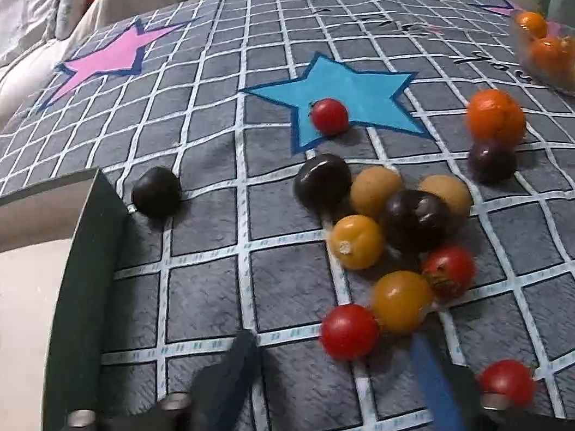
> In comparison with the dark plum, is the red tomato at x=349, y=332 positioned left or right in the photo?
Left
> Is the red tomato at x=349, y=332 less than 38 millimeters wide?
Yes
> In the wrist camera image, which vertical direction is the dark plum from the red tomato at x=349, y=332? Reply with down or up.
Up
